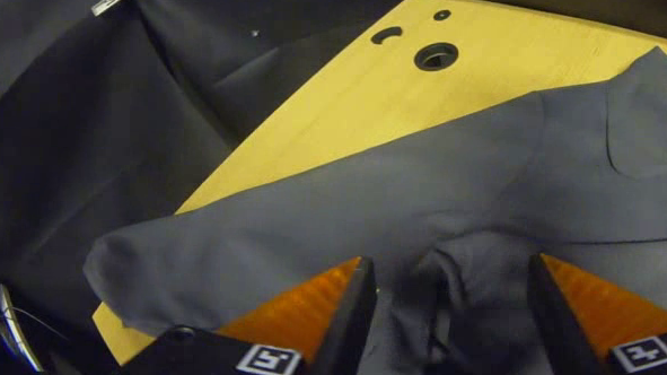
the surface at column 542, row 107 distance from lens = 27.3 cm.
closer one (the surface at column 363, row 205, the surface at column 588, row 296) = The surface at column 588, row 296.
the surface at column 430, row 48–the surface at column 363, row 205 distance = 24.5 cm.
